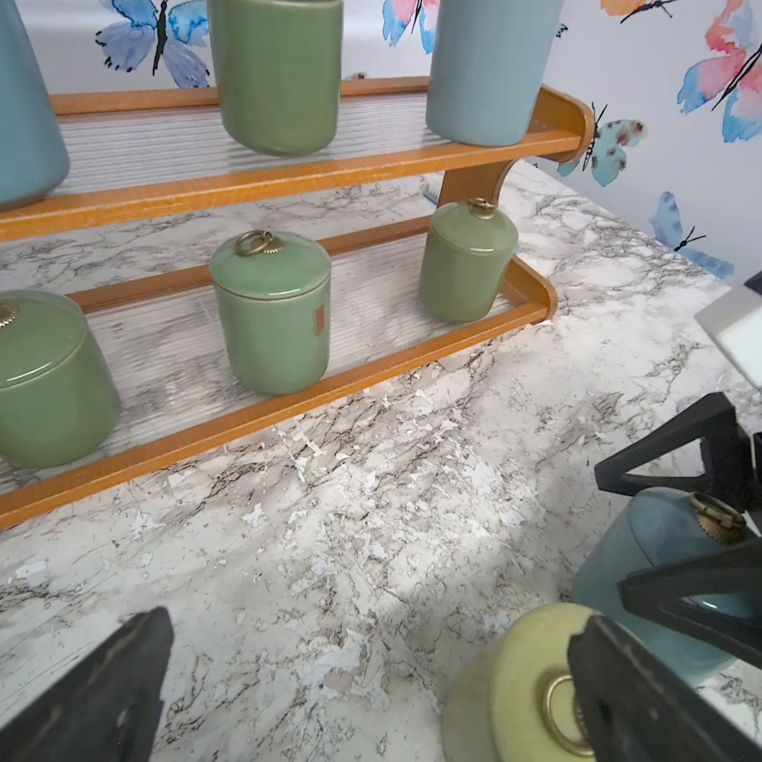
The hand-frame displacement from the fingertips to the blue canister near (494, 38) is 8.0 cm right, 15.0 cm up and 27.0 cm forward.
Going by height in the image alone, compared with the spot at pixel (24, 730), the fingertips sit higher.
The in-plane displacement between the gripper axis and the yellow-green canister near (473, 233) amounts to 8.7 cm right and 3.5 cm up.
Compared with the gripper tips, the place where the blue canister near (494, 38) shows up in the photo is higher.
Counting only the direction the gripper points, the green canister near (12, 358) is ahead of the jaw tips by 13.9 cm.
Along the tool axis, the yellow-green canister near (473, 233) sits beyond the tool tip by 30.2 cm.
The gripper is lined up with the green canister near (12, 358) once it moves 18.2 cm left and 0.2 cm up.
